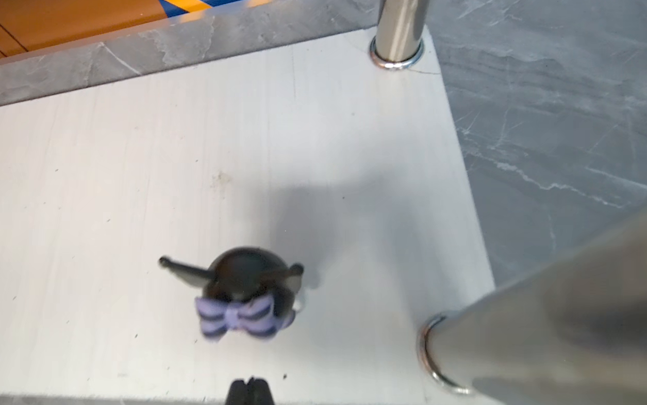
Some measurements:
How much distance separates the camera from pixel x=548, y=159?
(A) 26.4 cm (B) 17.2 cm (C) 40.5 cm
Answer: (A)
What's the camera depth reading for pixel x=212, y=318?
(A) 16.7 cm (B) 11.8 cm
Answer: (B)
I need to know: is pixel x=217, y=33 over 70 cm from the camera?
(A) No (B) Yes
Answer: (A)
